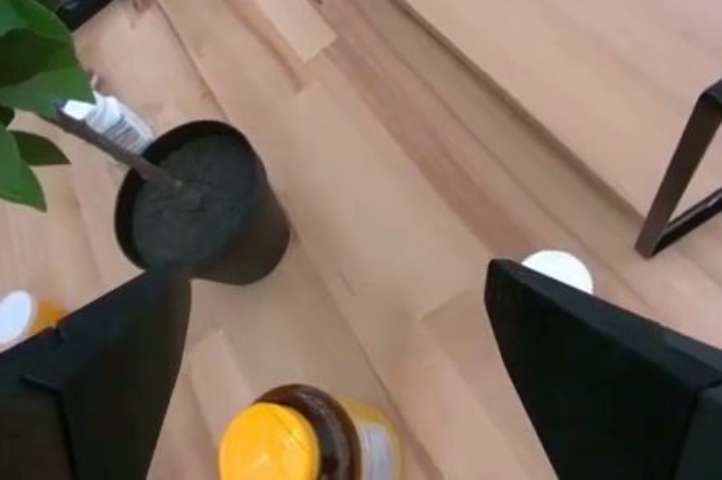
Prompt: Find the distance between the black plant pot at (204, 152) and the camera.
(A) 79.4 cm
(B) 41.2 cm
Response: (B)

Prompt: Determine whether the yellow cap is within 10 cm of the end-effector fingertips.
(A) Yes
(B) No
Response: (B)

Prompt: How far do I shift left or right to line up with the black plant pot at (204, 152)?
(A) left 8.0 cm
(B) right 8.0 cm
Response: (A)

